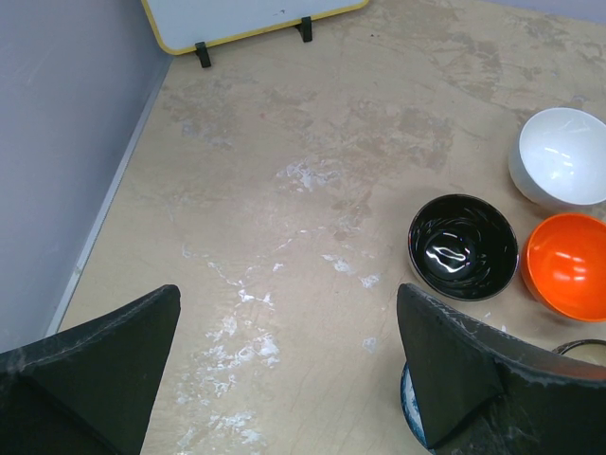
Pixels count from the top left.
(1) The black bowl at x=461, y=241: how wide, in centimetres? No need to be exact.
Solution: The real width of the black bowl at x=461, y=241 is roughly 11 centimetres.
(2) I want to know how far the white board is from the camera. (in centimetres) No need to be exact.
Solution: Looking through the camera, the white board is about 46 centimetres away.
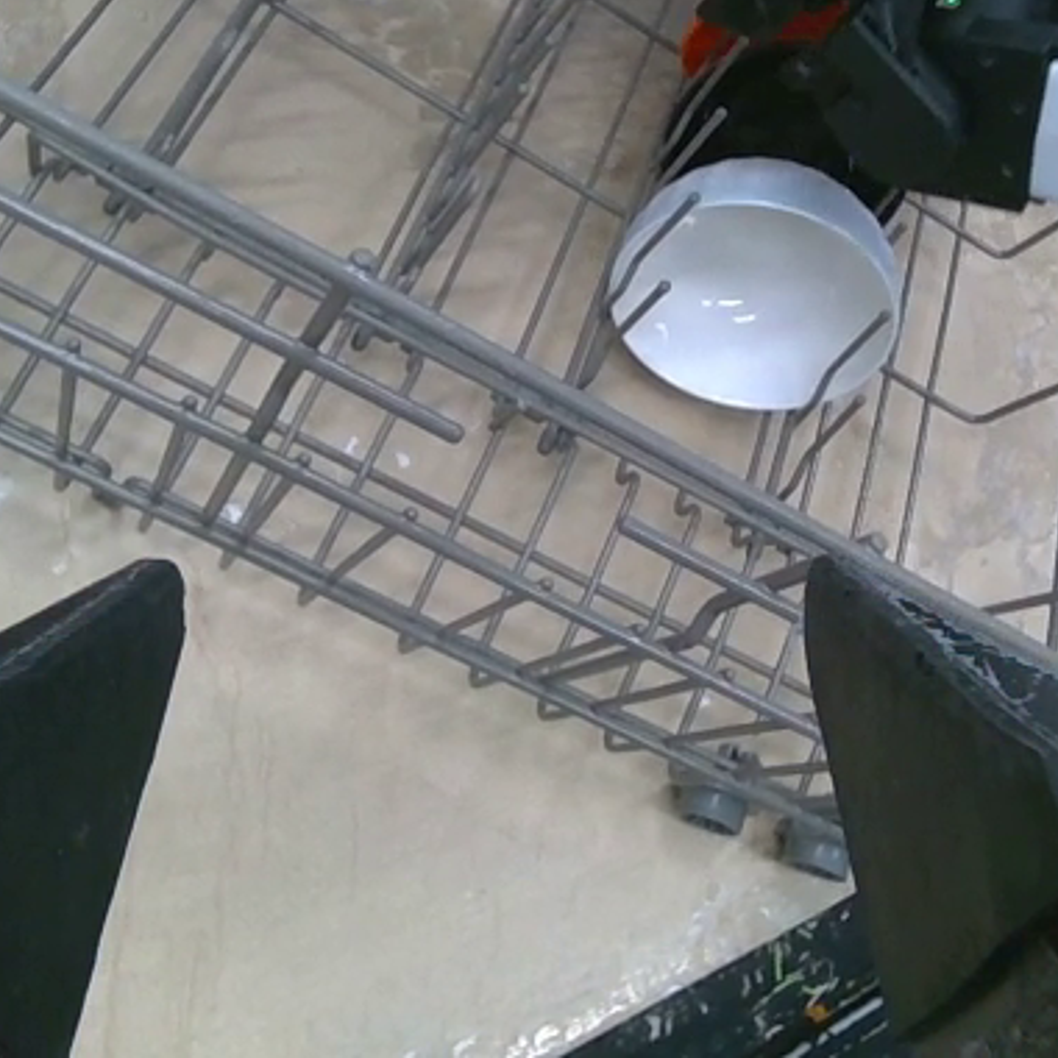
(3) The white bowl at x=775, y=271: how wide, in centimetres? No need to be exact.
Solution: The real width of the white bowl at x=775, y=271 is roughly 12 centimetres.
(4) I want to know how far the white bowl at x=775, y=271 is from the camera. (in centimetres) No need to be exact.
Solution: Looking through the camera, the white bowl at x=775, y=271 is about 46 centimetres away.
